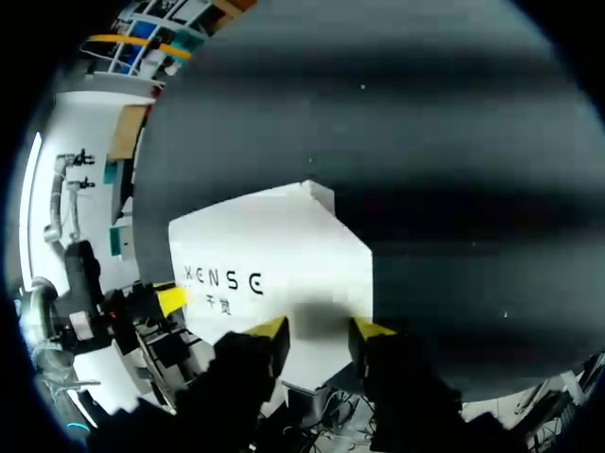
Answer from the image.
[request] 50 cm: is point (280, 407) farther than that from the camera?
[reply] Yes
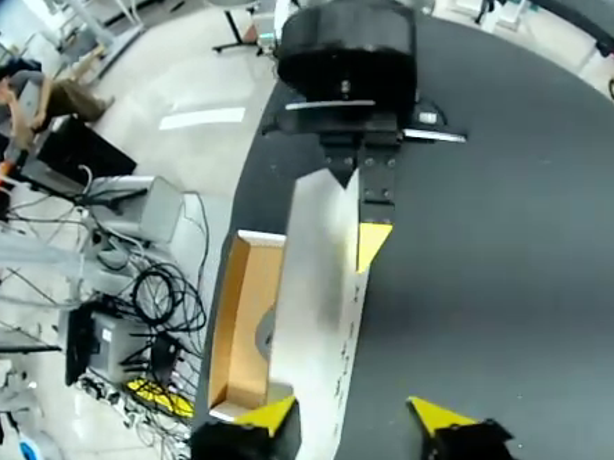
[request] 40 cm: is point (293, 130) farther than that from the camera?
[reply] No
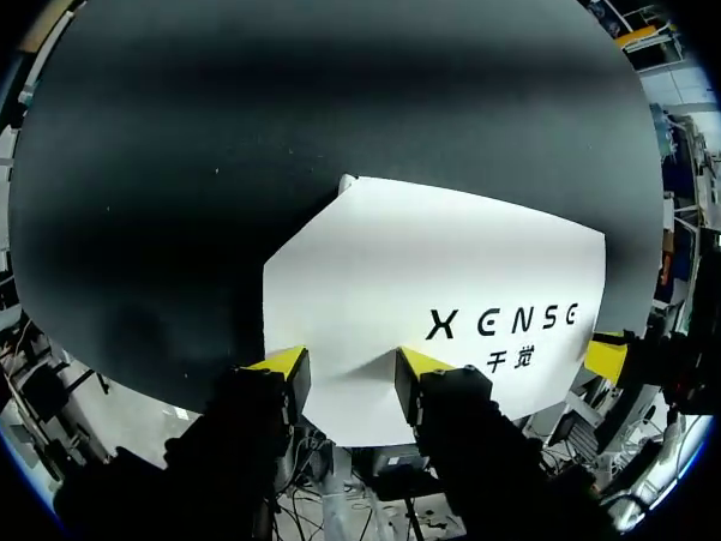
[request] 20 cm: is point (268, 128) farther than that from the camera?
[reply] No
